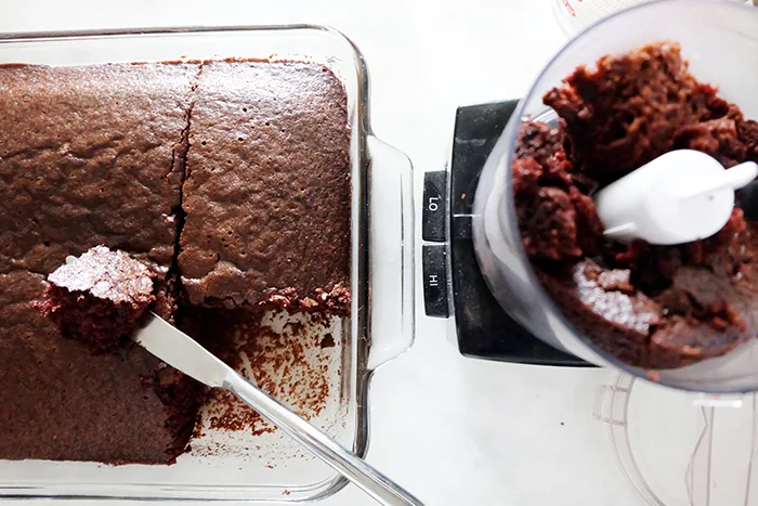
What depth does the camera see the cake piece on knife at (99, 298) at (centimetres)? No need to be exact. approx. 47 cm
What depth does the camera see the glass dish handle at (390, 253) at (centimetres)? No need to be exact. approx. 51 cm
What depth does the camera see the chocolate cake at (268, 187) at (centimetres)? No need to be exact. approx. 50 cm
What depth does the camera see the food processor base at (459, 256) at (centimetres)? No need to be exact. approx. 44 cm
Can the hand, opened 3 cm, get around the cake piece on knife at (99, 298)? no
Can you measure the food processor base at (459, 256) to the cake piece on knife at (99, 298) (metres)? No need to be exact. approx. 0.18 m
